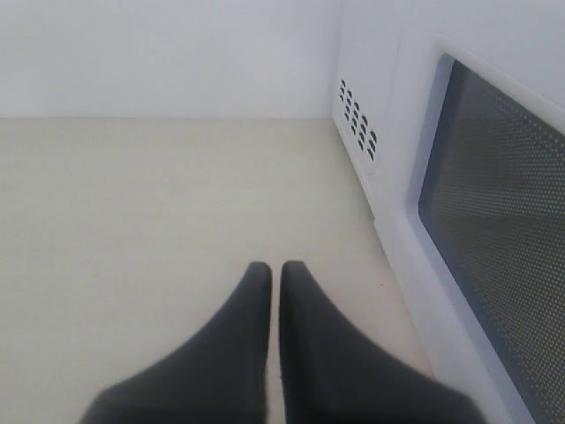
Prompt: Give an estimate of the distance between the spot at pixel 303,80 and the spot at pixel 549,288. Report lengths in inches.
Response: 19.0 in

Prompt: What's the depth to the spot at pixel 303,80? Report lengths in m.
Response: 0.627 m

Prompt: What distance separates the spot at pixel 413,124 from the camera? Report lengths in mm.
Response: 335 mm

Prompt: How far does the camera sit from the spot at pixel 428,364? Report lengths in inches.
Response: 12.3 in

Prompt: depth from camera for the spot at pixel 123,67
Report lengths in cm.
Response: 60.1 cm

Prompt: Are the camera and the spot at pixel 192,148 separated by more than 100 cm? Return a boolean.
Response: false

